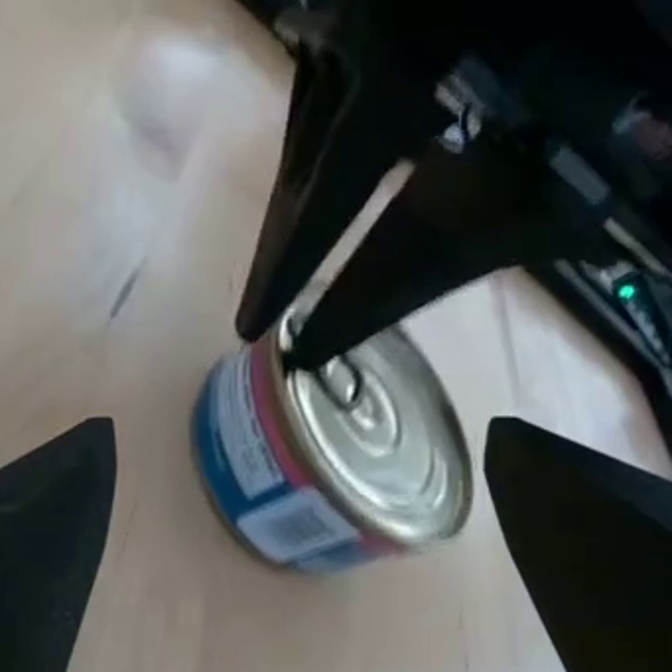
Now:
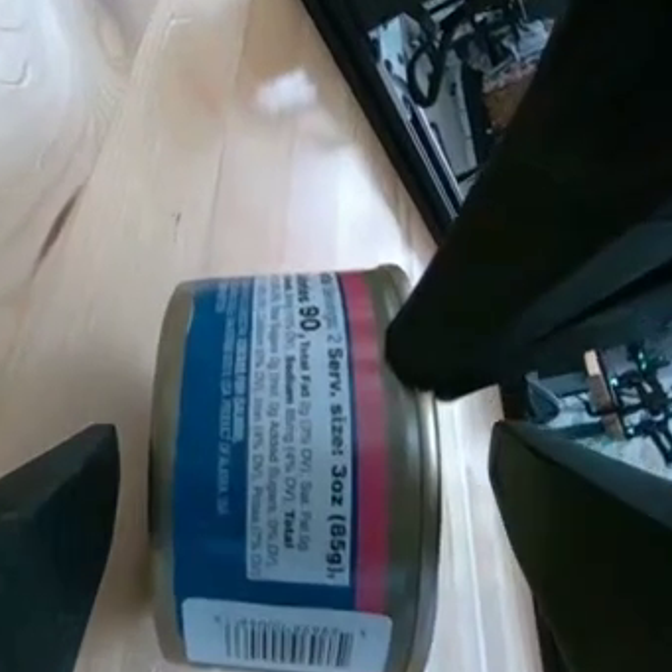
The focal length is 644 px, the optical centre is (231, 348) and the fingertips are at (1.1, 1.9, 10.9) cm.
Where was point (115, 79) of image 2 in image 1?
[165, 187]
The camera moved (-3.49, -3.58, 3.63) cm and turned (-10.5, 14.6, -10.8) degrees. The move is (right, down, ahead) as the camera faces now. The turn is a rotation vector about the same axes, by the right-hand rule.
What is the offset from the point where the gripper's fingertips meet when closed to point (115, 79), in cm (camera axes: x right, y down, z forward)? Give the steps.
Match in image 1: (165, 187)
Lens distortion: small
Without the rotation = (165, 187) rotated by (10.5, -14.6, 10.8) degrees = (29, 13)
Parallax in x = 29 − 115 = -86 px
Pixels from centre = 29 − 231 = -202 px
Depth = (focal length × move right − pixels from centre × move ahead) / parallax = (644 × (-3.49) − (-202) × 3.63) / (-86) = (-2247.56 − (-733.26)) / (-86) = -1514.3 / (-86) = 17.6 cm
Right of the camera = (x − centre x) × depth / focal length = (115 − 231) × 17.6 / 644 = -3.2 cm
Down from the camera = (y − centre y) × depth / focal length = (79 − 348) × 17.6 / 644 = -7.4 cm
From the fingertips = (right, down, depth) − fingertips = (-3.2, -7.4, 17.6) − (1.1, 1.9, 10.9) = (-4.3, -9.3, 6.7) cm
Would the fingertips close on that exact spot? no
